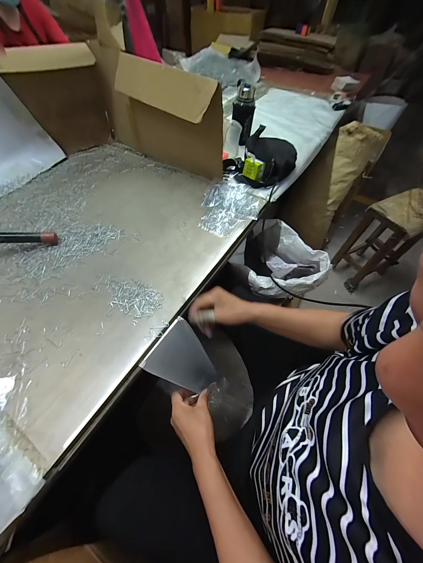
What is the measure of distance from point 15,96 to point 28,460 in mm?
960

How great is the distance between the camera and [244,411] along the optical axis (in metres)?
0.958

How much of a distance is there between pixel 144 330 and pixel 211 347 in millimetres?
637

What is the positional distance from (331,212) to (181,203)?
1.287 meters

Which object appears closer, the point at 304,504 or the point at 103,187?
the point at 304,504

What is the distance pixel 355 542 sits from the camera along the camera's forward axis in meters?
0.159

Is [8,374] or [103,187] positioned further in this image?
[103,187]

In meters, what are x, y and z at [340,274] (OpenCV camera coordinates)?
(0.907, -0.051, 1.483)

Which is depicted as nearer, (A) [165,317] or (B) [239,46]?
(A) [165,317]

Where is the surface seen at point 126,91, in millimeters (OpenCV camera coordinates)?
(-246, -555, 614)

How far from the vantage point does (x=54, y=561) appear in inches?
12.56

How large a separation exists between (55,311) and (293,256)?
0.686 meters

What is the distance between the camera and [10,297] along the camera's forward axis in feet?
1.475

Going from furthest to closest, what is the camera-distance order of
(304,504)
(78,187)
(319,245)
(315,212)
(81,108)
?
1. (319,245)
2. (315,212)
3. (81,108)
4. (78,187)
5. (304,504)

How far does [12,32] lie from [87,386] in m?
1.699

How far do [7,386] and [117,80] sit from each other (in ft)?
2.653

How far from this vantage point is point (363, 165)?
139.0 centimetres

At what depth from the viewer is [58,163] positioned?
75.7 cm

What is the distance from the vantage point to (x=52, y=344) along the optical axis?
395 millimetres

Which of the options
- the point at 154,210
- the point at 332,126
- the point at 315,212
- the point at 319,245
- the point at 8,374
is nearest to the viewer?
the point at 8,374

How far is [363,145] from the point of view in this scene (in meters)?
1.300

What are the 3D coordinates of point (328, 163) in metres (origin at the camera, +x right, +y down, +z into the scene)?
(0.746, -0.754, 1.340)

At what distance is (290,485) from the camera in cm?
22.9
